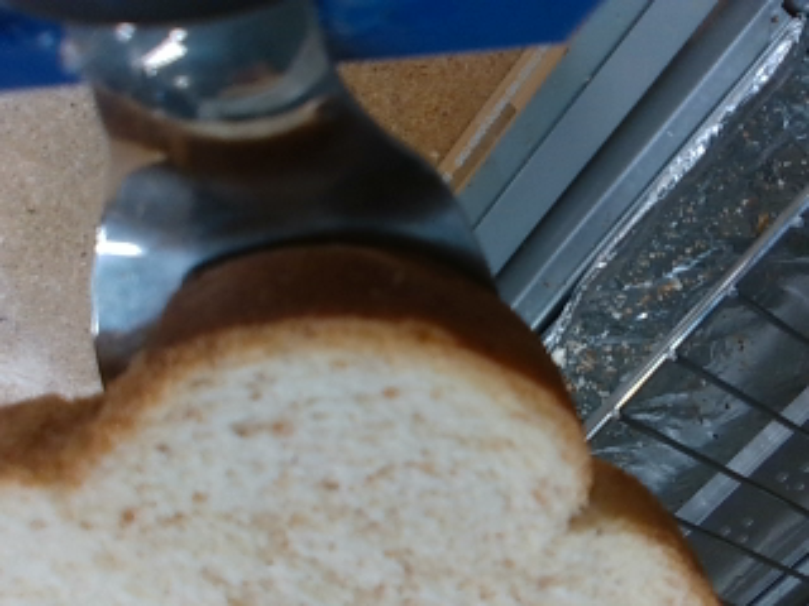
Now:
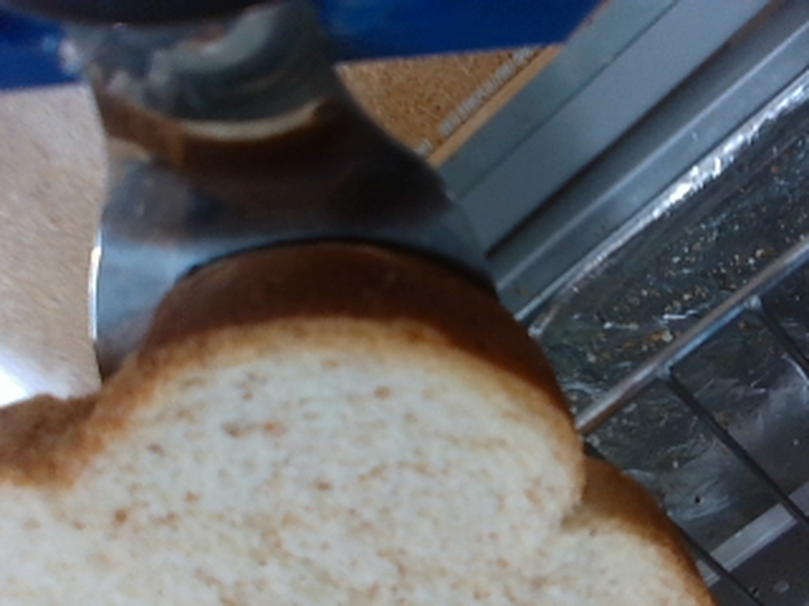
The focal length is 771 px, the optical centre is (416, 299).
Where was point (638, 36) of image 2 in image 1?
[608, 55]
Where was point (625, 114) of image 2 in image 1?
[609, 122]
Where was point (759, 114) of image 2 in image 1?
[721, 107]
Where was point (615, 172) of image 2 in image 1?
[609, 174]
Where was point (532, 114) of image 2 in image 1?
[530, 136]
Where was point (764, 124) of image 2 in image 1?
[726, 116]
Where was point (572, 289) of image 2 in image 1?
[590, 274]
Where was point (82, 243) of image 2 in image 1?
hidden
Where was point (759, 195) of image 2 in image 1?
[736, 158]
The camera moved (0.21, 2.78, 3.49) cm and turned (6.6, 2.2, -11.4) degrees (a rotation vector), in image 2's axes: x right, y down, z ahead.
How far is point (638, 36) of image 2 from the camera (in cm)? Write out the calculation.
Same point in image 1: (608, 55)
Lens distortion: small
Corrected for the turn = (608, 55) rotated by (-6.6, -2.2, 11.4) degrees = (607, 189)
Disparity in y = 189 - 36 = 153 px
Pixels from centre = 189 - 299 = -110 px
Depth = (focal length × move down - pixels from centre × move ahead) / disparity = (771 × 2.78 - (-110) × 3.49) / 153 = (2143.38 - (-383.9)) / 153 = 2527.28 / 153 = 16.5 cm
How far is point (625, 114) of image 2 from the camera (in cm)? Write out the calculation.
Same point in image 1: (609, 122)
Lens distortion: small
Corrected for the turn = (609, 122) rotated by (-6.6, -2.2, 11.4) degrees = (597, 251)
Disparity in y = 251 - 114 = 137 px
Pixels from centre = 251 - 299 = -48 px
Depth = (focal length × move down - pixels from centre × move ahead) / disparity = (771 × 2.78 - (-48) × 3.49) / 137 = (2143.38 - (-167.52)) / 137 = 2310.9 / 137 = 16.9 cm
